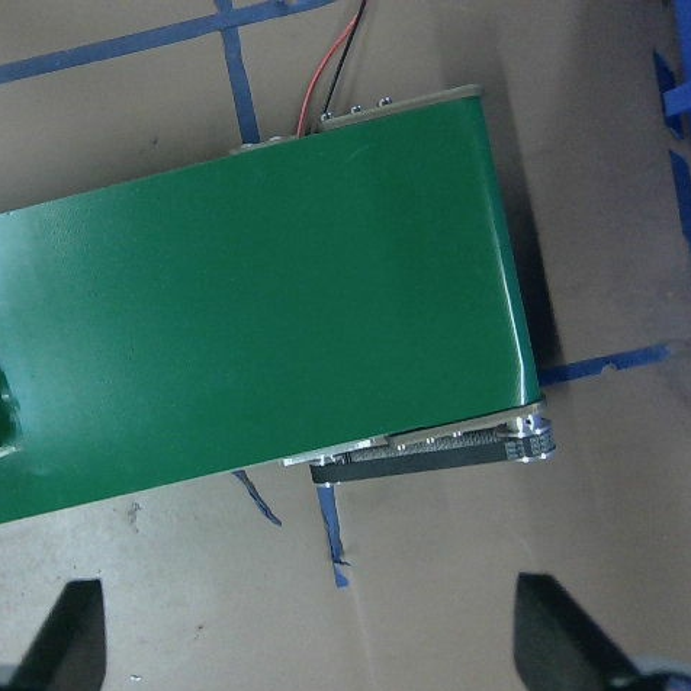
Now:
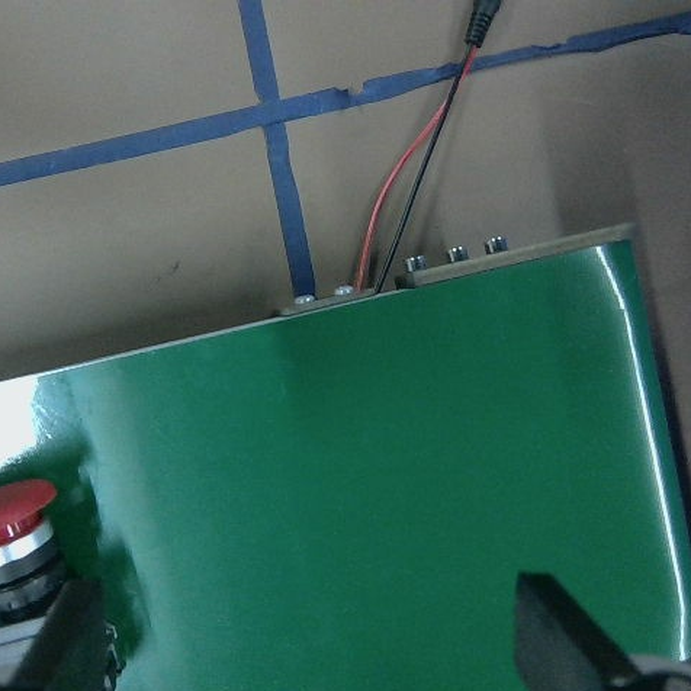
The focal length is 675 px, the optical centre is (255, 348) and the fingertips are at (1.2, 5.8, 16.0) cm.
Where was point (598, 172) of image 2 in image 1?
[478, 61]
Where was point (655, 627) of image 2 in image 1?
[501, 382]
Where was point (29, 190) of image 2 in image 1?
[39, 83]
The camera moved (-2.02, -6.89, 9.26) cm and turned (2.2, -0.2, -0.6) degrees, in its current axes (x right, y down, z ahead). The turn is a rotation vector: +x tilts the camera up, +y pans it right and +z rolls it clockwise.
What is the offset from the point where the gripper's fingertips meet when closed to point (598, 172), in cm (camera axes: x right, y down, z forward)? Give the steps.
Same point in image 1: (478, 61)
Lens distortion: small
Corrected for the turn = (478, 61) rotated by (-2.2, 0.2, 0.6) degrees = (480, 93)
Shift in x = 480 − 598 = -118 px
Pixels from centre = 480 − 255 = 225 px
Depth = (focal length × move right − pixels from centre × move ahead) / shift = (675 × (-2.02) − 225 × 9.26) / (-118) = (-1363.5 − 2083.5) / (-118) = -3447 / (-118) = 29.2 cm
Right of the camera = (x − centre x) × depth / focal length = (598 − 255) × 29.2 / 675 = 14.8 cm
Down from the camera = (y − centre y) × depth / focal length = (172 − 348) × 29.2 / 675 = -7.6 cm
Offset = (right, down, depth) − fingertips = (14.8, -7.6, 29.2) − (1.2, 5.8, 16.0) = (13.6, -13.4, 13.2) cm
Would the fingertips close on that exact spot? no
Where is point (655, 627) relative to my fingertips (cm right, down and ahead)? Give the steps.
Same point in image 1: (501, 382)
Lens distortion: small
Corrected for the turn = (501, 382) rotated by (-2.2, 0.2, 0.6) degrees = (504, 411)
Shift in y = 411 − 627 = -216 px
Pixels from centre = 411 − 348 = 63 px
Depth = (focal length × move down − pixels from centre × move ahead) / shift = (675 × (-6.89) − 63 × 9.26) / (-216) = (-4650.75 − 583.38) / (-216) = -5234.13 / (-216) = 24.2 cm
Right of the camera = (x − centre x) × depth / focal length = (655 − 255) × 24.2 / 675 = 14.3 cm
Down from the camera = (y − centre y) × depth / focal length = (627 − 348) × 24.2 / 675 = 10.0 cm
Offset = (right, down, depth) − fingertips = (14.3, 10.0, 24.2) − (1.2, 5.8, 16.0) = (13.1, 4.2, 8.2) cm
Would the fingertips close on that exact spot? no
